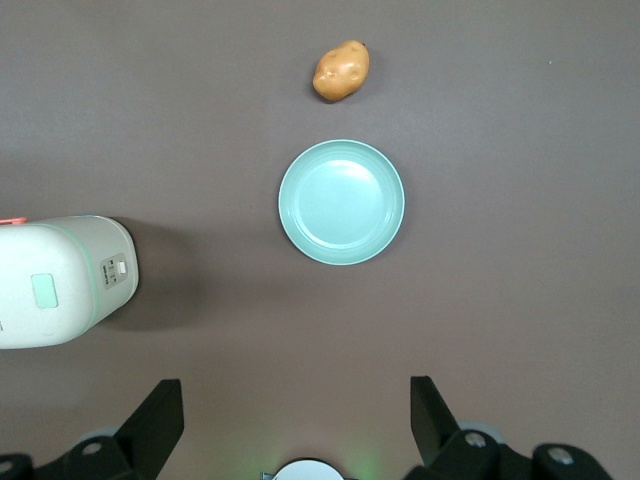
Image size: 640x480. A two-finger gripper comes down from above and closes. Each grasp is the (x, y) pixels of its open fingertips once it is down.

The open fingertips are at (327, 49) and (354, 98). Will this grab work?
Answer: Yes

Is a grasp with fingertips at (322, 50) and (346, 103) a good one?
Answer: Yes

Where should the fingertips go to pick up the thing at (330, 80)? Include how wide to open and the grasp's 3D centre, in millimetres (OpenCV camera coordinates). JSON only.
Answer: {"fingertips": [[328, 47], [354, 100]], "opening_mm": 86, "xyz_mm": [26, -250, 574]}

